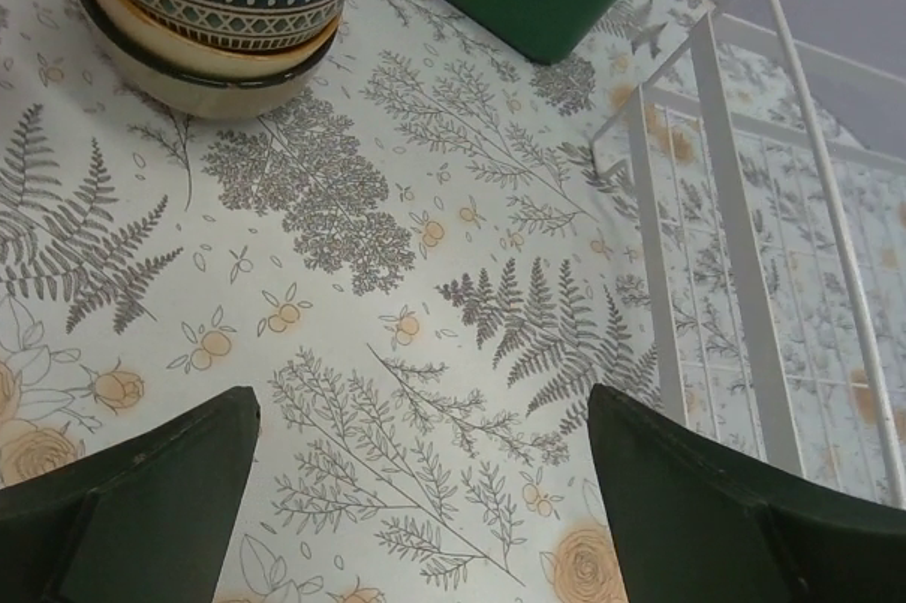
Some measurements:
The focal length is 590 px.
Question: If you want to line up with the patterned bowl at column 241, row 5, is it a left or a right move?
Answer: The answer is left.

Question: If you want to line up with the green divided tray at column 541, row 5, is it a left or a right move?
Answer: The answer is right.

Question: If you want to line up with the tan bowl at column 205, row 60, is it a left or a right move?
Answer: The answer is left.

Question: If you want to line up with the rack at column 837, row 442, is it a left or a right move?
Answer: The answer is right.

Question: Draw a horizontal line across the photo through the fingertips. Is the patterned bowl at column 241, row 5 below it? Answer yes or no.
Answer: No.

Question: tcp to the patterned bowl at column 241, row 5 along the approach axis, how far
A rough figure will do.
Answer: Something like 14 centimeters.

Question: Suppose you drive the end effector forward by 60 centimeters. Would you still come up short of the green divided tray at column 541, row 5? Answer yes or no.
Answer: No.

